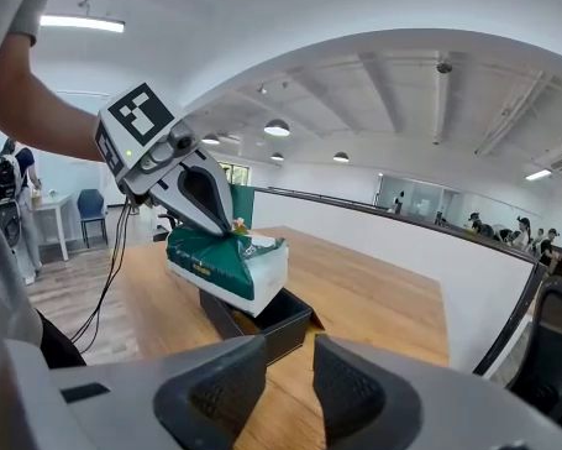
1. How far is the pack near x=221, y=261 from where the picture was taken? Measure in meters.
It's about 0.205 meters away.
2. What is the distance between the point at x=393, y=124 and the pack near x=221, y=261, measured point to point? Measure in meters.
Close to 6.323 meters.
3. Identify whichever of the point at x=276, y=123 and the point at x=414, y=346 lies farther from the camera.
The point at x=276, y=123 lies farther out.
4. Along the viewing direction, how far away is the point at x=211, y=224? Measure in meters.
About 0.222 meters from the camera.
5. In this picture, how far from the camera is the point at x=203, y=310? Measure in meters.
The depth is 0.374 meters.
